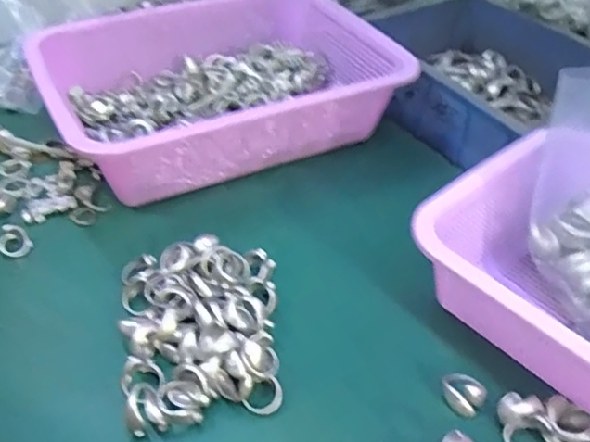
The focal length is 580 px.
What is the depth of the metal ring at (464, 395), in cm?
34.8
